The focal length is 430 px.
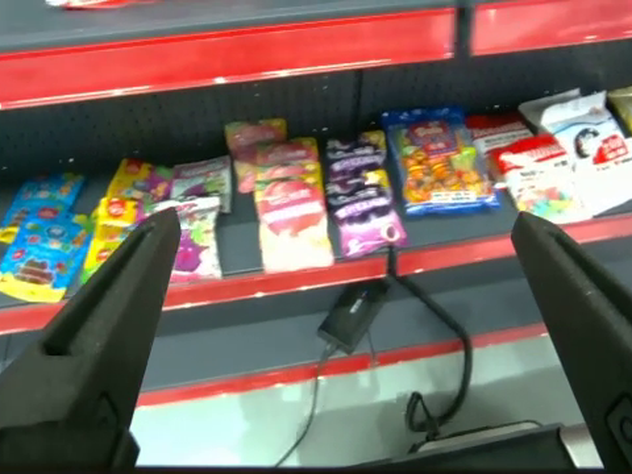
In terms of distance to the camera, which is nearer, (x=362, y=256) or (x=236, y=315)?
(x=362, y=256)

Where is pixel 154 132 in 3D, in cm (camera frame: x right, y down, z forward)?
(-29.9, -19.3, 80.3)

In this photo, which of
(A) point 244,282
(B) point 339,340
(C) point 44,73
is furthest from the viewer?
(B) point 339,340

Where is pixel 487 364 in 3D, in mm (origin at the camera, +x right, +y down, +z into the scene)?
(442, 329, 1097)

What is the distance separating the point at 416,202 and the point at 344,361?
0.48m

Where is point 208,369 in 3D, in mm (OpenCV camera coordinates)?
(-252, 313, 1006)

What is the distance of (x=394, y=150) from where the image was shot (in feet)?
2.59

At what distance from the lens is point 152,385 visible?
98.5cm

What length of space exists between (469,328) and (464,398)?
17.3 centimetres

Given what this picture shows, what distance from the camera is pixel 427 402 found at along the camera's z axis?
1.04m

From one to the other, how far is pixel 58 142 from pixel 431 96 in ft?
2.30

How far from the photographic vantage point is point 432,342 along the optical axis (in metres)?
1.05

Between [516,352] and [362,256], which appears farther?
[516,352]

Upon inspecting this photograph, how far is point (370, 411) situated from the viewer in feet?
3.38

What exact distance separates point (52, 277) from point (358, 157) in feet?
1.83

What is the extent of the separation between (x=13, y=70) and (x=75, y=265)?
436mm

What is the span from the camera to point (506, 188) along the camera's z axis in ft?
2.55

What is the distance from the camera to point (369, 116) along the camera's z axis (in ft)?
2.79

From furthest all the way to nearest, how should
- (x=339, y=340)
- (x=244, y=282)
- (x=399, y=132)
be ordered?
(x=339, y=340) → (x=399, y=132) → (x=244, y=282)

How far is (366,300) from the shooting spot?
1.06m

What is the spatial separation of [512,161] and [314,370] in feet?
2.09

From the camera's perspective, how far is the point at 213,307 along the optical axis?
1.09 metres

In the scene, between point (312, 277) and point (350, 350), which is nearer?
point (312, 277)
